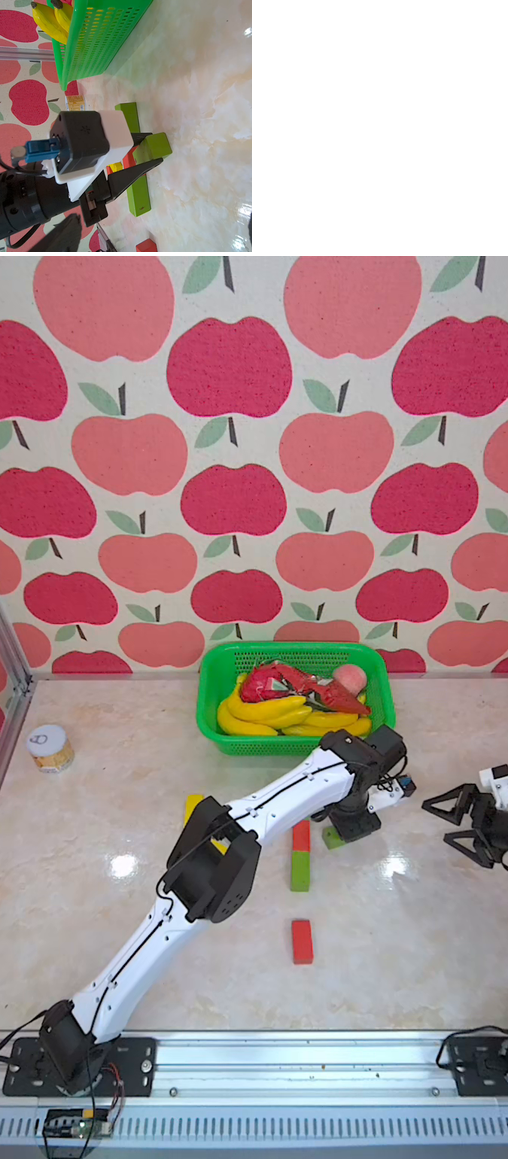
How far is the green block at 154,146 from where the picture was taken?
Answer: 228 mm, roughly.
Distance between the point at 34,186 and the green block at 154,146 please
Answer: Around 133 mm.
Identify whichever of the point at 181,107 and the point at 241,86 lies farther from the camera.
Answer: The point at 181,107 is farther.
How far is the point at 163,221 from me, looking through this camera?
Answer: 274 mm or so.
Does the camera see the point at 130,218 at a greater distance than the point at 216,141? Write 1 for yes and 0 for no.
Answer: 1
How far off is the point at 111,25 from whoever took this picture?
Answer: About 245 mm.
